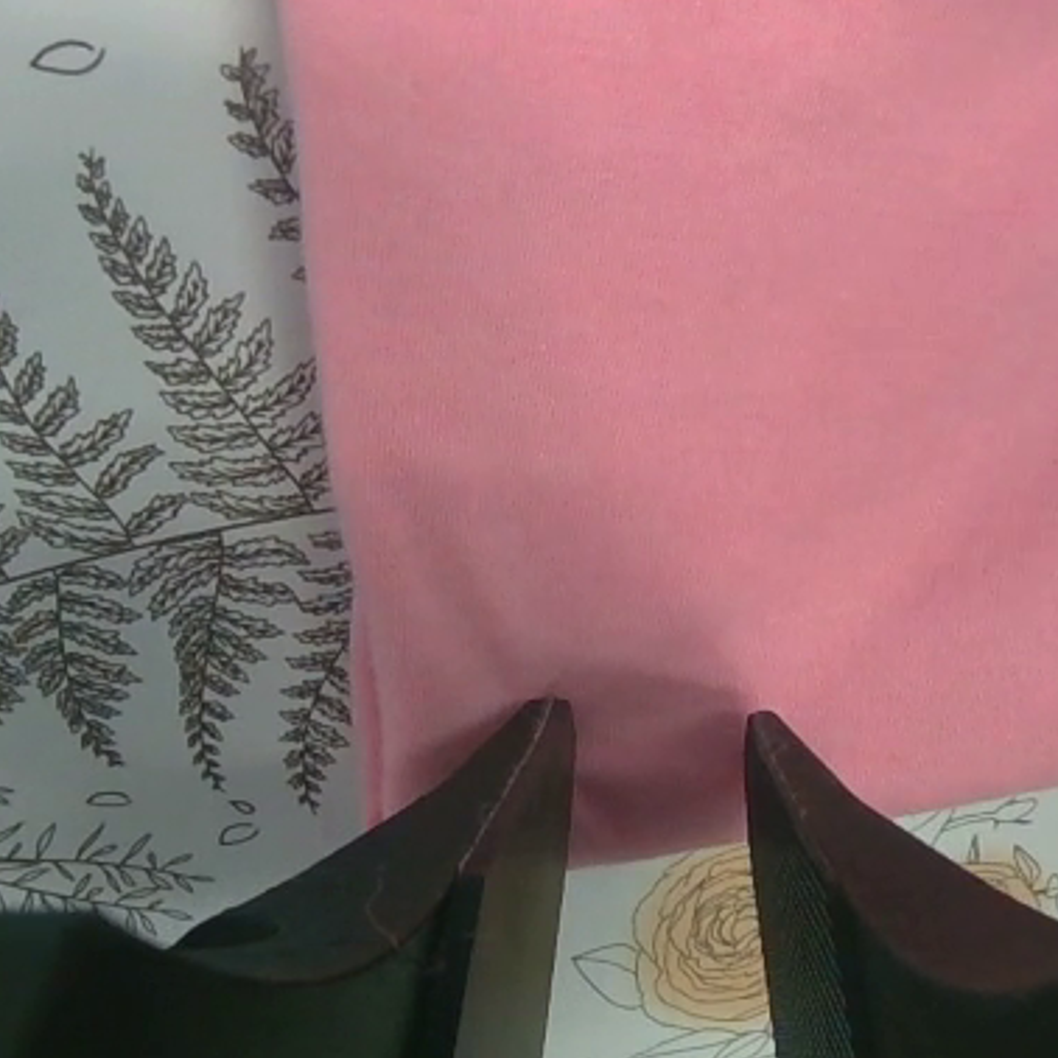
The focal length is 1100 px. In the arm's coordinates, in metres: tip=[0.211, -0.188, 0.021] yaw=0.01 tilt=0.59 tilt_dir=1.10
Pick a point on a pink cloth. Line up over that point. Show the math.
Pink cloth: pixel (1000, 351)
Going straight down, the gripper lands at: (641, 723)
Error right in the picture ≈ 0.048 m
Error up in the picture ≈ 0.050 m
Picture right, in the arm's axes = (cos(yaw), sin(yaw)) = (cos(0.01), sin(0.01)) = (1.000, 0.010)
Picture up, in the arm's axes = (-sin(yaw), cos(yaw)) = (-0.010, 1.000)
Move = error right × picture right + error up × picture up = 0.048 × (1.000, 0.010) + 0.050 × (-0.010, 1.000) = (0.048, 0.050) m
Goal = tip + move = (0.211, -0.188) + (0.048, 0.050) = (0.259, -0.138) m
Length of the move = √(0.048² + 0.050²) = 0.069 m
Lined up before moving (within 0.02 m)? 0.069 ≥ 0.02, so no
